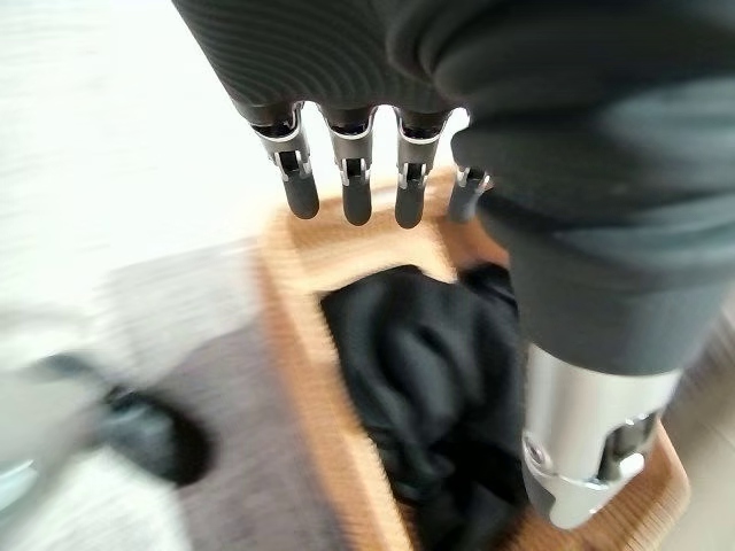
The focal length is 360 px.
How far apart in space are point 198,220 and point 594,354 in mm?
477

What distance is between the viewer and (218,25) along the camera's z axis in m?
0.067

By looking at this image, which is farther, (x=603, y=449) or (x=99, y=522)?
(x=99, y=522)

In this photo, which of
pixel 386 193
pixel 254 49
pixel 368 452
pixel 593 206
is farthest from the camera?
pixel 386 193

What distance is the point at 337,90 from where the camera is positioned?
8.2 cm

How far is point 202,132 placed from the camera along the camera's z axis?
0.481 meters

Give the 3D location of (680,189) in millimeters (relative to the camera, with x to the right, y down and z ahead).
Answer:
(40, -14, 46)

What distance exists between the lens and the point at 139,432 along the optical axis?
35.1 centimetres

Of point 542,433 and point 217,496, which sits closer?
point 542,433

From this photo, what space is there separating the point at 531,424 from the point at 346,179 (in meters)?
0.122

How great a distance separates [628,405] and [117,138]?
1.843 feet

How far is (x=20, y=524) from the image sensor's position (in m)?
0.315

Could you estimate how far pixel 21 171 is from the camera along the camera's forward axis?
388 mm

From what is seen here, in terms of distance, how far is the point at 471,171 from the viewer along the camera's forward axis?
0.410 ft

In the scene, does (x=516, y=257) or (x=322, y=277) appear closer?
(x=516, y=257)

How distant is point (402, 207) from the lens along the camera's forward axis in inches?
6.42

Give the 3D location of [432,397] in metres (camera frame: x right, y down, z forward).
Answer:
(0.038, 0.067, 0.234)

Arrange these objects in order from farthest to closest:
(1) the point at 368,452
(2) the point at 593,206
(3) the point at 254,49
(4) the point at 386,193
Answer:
(4) the point at 386,193, (1) the point at 368,452, (3) the point at 254,49, (2) the point at 593,206

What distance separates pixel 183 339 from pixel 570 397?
42.4 centimetres

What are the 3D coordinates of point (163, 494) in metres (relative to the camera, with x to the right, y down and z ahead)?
(-0.213, 0.200, 0.360)

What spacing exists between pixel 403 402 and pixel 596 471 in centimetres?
16.7

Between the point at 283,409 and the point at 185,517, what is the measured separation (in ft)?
0.450

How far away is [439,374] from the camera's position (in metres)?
0.238
